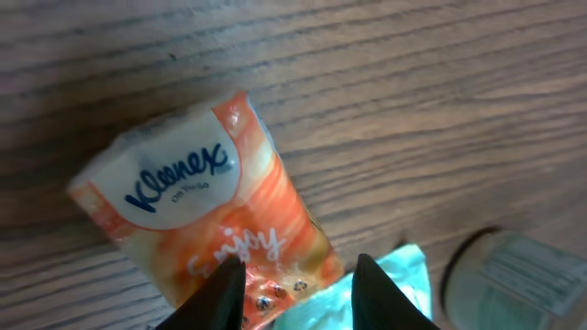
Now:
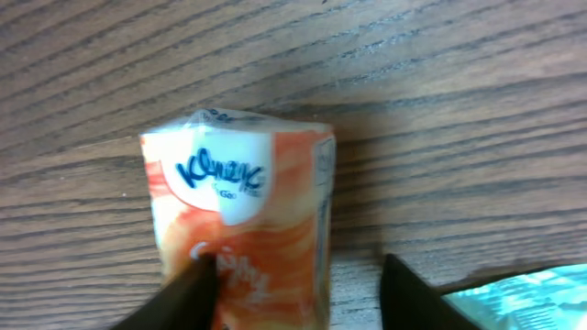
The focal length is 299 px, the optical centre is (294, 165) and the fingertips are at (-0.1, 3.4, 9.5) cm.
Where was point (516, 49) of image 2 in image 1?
[347, 119]
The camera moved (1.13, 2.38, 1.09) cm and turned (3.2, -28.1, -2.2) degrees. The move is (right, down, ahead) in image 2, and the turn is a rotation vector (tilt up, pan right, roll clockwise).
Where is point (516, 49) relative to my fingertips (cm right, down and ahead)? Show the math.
Same point in image 1: (347, 119)
Lens distortion: small
Without the rotation = (347, 119) rotated by (-3.2, 28.1, 2.2) degrees = (530, 133)
Disparity in y = 133 - 49 = 84 px
Pixels from centre = 133 - 165 = -32 px
Depth = (focal length * move down - pixels from centre * move ahead) / disparity = (299 * 2.38 - (-32) * 1.09) / 84 = (711.62 - (-34.88)) / 84 = 746.5 / 84 = 8.9 cm
Right of the camera = (x - centre x) * depth / focal length = (516 - 294) * 8.9 / 299 = 6.6 cm
Down from the camera = (y - centre y) * depth / focal length = (49 - 165) * 8.9 / 299 = -3.5 cm
From the fingertips = (right, down, depth) - fingertips = (6.6, -3.5, 8.9) - (-0.1, 3.4, 9.5) = (6.7, -6.9, -0.6) cm
Between the fingers? no
